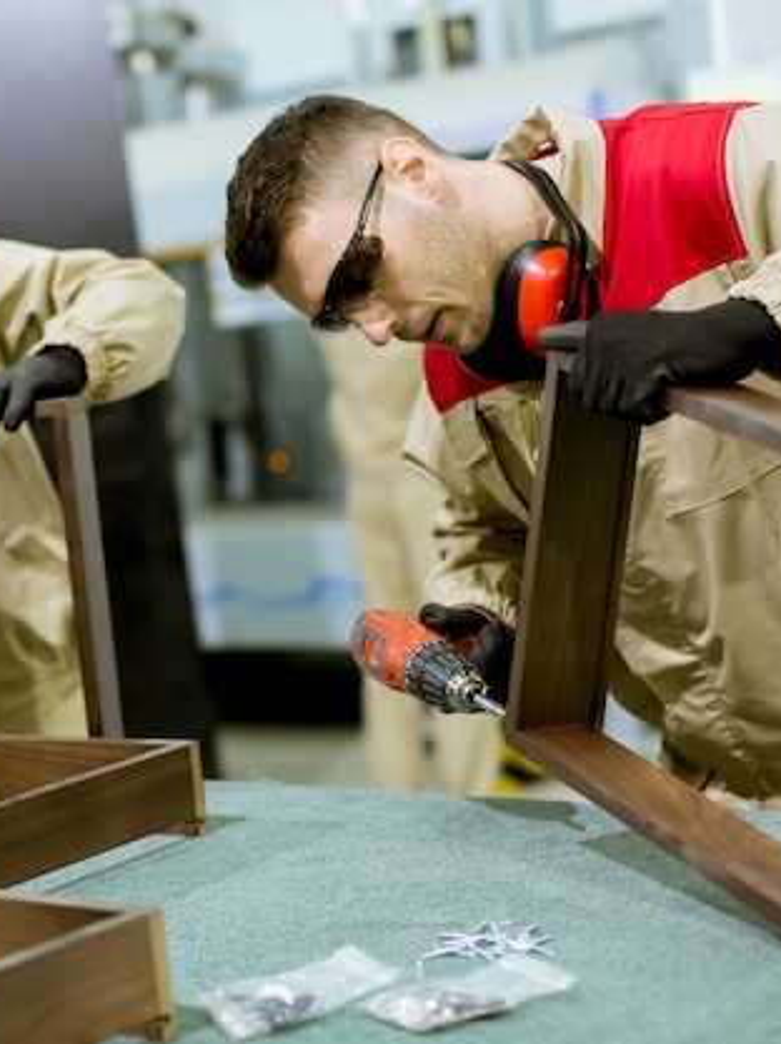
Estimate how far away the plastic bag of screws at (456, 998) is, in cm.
119.7
